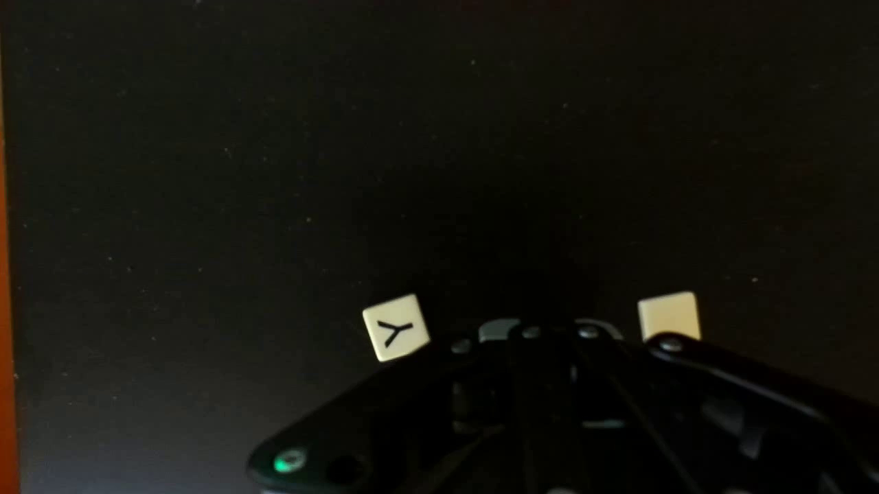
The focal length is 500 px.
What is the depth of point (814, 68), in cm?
16.9
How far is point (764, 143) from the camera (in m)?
0.17
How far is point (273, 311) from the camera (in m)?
0.17
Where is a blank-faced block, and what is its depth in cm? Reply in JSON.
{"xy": [669, 316], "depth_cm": 17.5}
